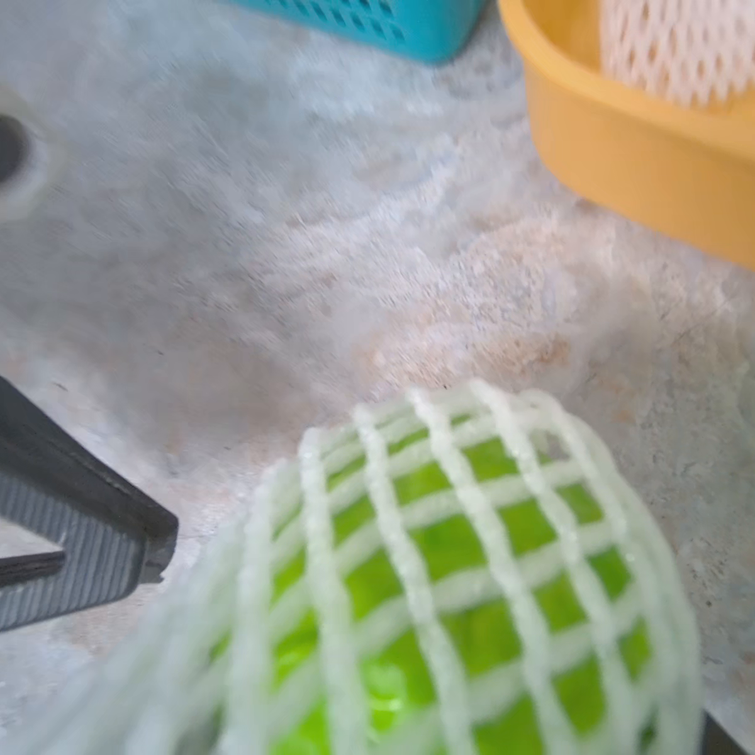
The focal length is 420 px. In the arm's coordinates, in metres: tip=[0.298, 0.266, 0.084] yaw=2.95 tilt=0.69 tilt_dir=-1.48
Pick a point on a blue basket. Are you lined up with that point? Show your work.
Blue basket: pixel (422, 29)
Where the gripper would land, going straight down: (475, 576)
Gap right in the picture ≈ -0.015 m
Gap up in the picture ≈ 0.201 m
Picture right, in the arm's axes = (cos(yaw), sin(yaw)) = (cos(2.95), sin(2.95)) = (-0.982, 0.190)
Picture up, in the arm's axes = (-sin(yaw), cos(yaw)) = (-0.190, -0.982)
Move = gap right × picture right + gap up × picture up = -0.015 × (-0.982, 0.190) + 0.201 × (-0.190, -0.982) = (-0.023, -0.200) m
New position = tip + move = (0.298, 0.266) + (-0.023, -0.200) = (0.275, 0.066) m
Length of the move = √((-0.023)² + (-0.200)²) = 0.201 m
Lined up (within 0.02 m)? 0.201 ≥ 0.02, so no
